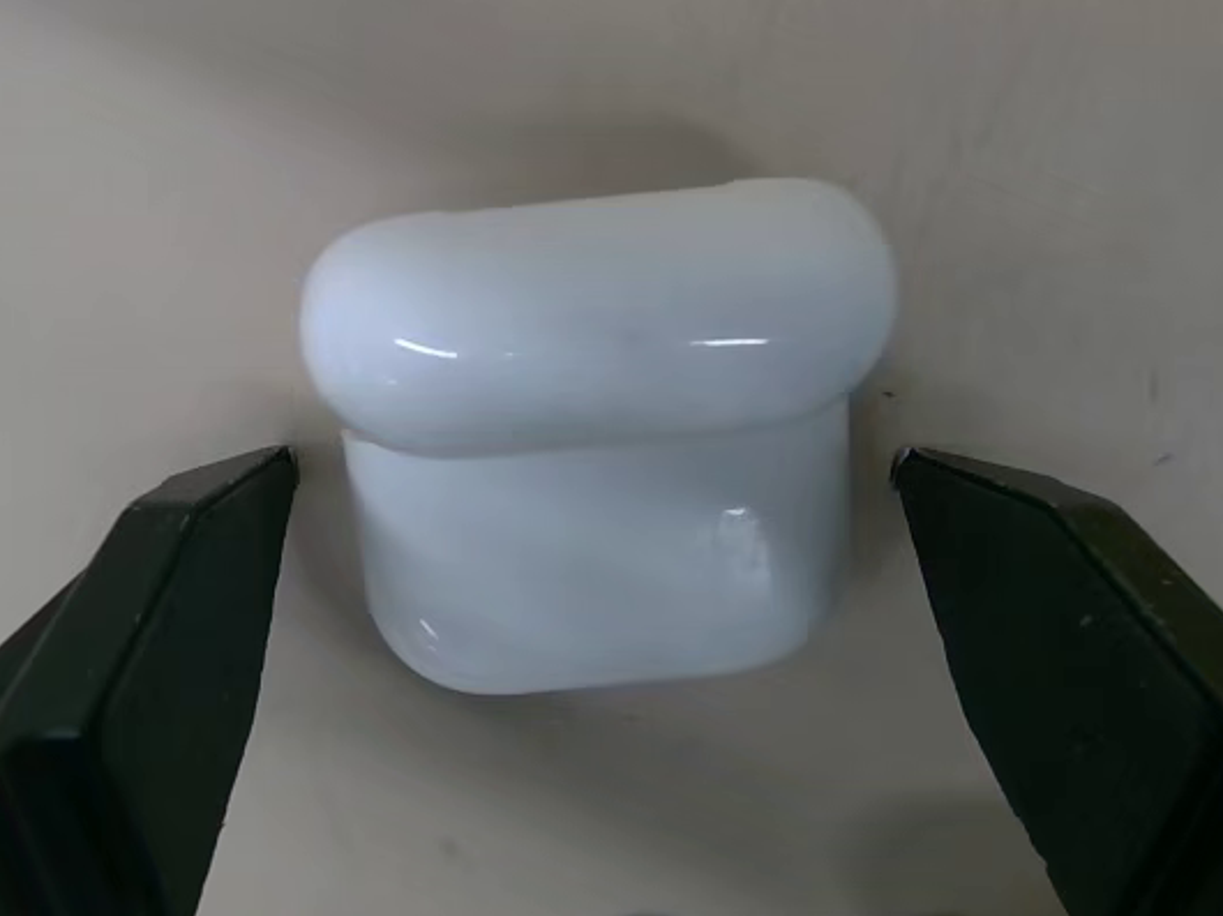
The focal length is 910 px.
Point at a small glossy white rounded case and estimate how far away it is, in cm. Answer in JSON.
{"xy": [587, 395], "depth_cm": 7.3}
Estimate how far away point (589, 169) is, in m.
0.094
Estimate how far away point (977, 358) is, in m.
0.096
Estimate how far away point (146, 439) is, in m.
0.100
